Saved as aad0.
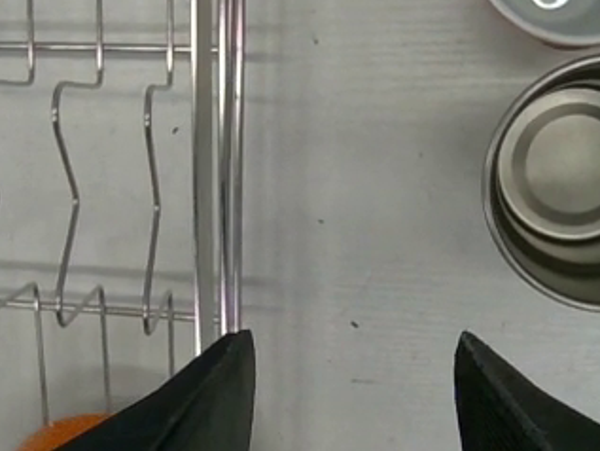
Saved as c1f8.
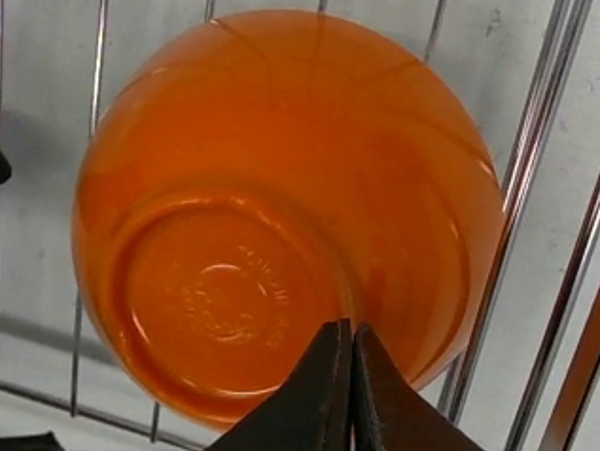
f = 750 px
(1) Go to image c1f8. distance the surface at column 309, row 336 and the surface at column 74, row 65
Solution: Going straight from the surface at column 309, row 336 to the surface at column 74, row 65 covers 133 millimeters.
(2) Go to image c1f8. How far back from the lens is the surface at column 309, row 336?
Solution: Measured from the camera, the surface at column 309, row 336 is 158 millimeters away.
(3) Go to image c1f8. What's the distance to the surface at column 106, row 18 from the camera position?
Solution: Looking through the camera, the surface at column 106, row 18 is about 233 millimeters away.
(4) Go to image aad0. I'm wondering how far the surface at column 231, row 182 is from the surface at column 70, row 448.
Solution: The real-world distance between the surface at column 70, row 448 and the surface at column 231, row 182 is approximately 240 millimeters.
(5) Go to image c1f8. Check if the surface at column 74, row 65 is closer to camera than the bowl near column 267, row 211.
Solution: no
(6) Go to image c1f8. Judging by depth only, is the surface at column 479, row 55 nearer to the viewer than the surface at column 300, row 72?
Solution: no
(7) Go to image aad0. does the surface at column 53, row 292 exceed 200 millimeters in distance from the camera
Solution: yes
